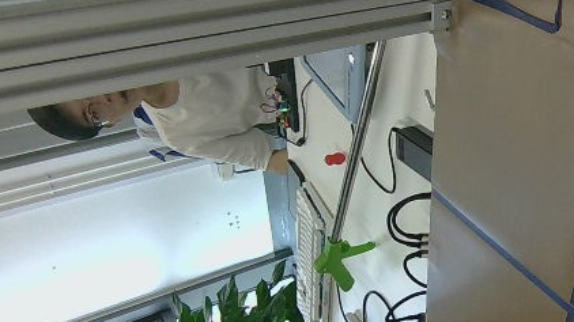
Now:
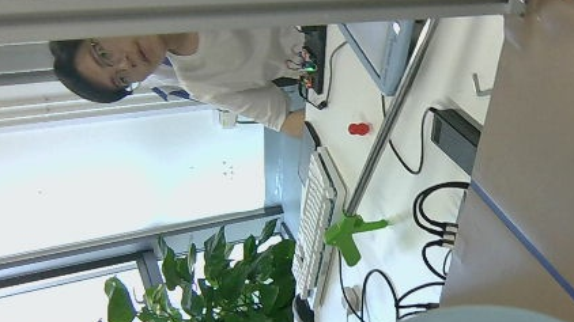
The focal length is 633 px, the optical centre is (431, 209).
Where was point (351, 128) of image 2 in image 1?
[328, 159]
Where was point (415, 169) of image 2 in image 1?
[390, 188]
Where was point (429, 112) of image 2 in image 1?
[392, 132]
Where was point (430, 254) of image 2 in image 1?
[411, 266]
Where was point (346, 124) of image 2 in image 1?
[323, 156]
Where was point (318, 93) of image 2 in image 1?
[296, 130]
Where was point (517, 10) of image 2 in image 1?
[441, 25]
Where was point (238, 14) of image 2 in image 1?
[178, 64]
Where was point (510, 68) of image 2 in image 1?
[447, 79]
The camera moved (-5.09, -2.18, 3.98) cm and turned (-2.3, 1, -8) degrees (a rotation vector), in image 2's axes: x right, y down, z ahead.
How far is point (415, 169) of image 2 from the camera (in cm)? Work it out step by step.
Same point in image 1: (390, 188)
Lens distortion: small
With the camera's turn undone = (390, 188) rotated by (2.3, -1, 8) degrees = (384, 156)
Shift in x = 384 - 415 = -31 px
Pixels from centre = 384 - 431 = -47 px
Depth = (focal length * move right - pixels from centre * move ahead) / shift = (633 * (-5.09) - (-47) * 3.98) / (-31) = (-3221.97 - (-187.06)) / (-31) = -3034.91 / (-31) = 97.9 cm
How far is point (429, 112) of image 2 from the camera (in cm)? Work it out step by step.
Same point in image 1: (392, 132)
Lens distortion: small
With the camera's turn undone = (392, 132) rotated by (2.3, -1, 8) degrees = (394, 101)
Shift in x = 394 - 429 = -35 px
Pixels from centre = 394 - 431 = -37 px
Depth = (focal length * move right - pixels from centre * move ahead) / shift = (633 * (-5.09) - (-37) * 3.98) / (-35) = (-3221.97 - (-147.26)) / (-35) = -3074.71 / (-35) = 87.8 cm
